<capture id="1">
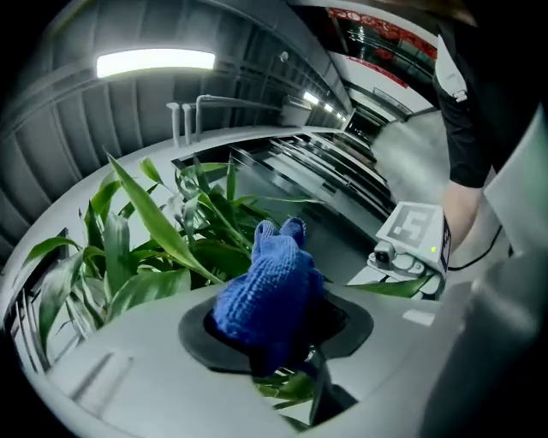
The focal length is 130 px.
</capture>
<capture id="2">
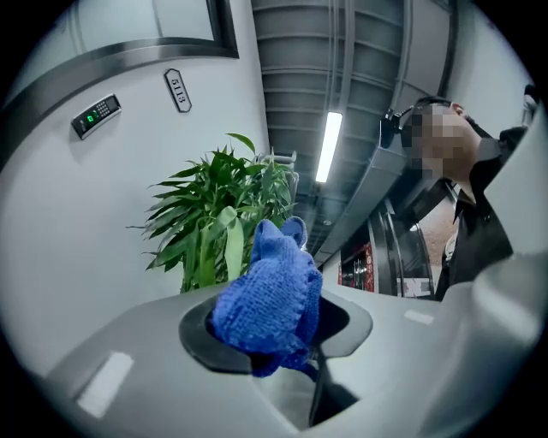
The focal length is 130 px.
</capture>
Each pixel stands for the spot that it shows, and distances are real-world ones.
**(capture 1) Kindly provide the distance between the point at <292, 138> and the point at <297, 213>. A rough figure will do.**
209cm

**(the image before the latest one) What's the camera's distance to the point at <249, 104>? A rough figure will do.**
163cm

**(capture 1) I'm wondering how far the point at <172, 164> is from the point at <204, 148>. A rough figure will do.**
48cm

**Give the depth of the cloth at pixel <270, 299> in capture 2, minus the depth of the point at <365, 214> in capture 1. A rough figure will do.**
-140cm

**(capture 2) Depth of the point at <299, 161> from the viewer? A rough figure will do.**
231cm

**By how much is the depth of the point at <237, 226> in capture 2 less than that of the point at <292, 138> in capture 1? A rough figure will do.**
219cm

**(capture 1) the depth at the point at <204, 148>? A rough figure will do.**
132cm

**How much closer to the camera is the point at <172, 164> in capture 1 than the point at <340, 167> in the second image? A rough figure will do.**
116cm

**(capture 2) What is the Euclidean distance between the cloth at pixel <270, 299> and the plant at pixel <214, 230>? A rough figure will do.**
23cm

